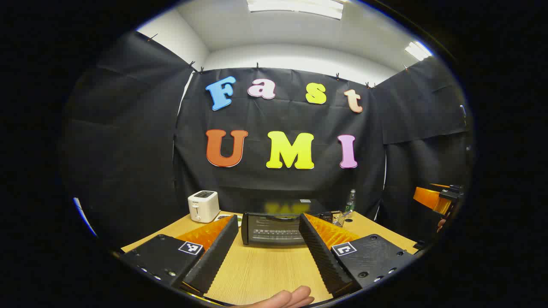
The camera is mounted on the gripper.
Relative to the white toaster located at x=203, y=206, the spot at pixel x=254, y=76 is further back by 41.9 cm.
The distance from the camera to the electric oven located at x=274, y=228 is 40.9 cm.
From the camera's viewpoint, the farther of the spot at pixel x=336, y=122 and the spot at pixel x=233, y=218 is the spot at pixel x=336, y=122.
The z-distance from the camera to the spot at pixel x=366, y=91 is 92.4 cm.
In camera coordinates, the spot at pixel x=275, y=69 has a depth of 96.4 cm.
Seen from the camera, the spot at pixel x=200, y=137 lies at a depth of 85.4 cm.
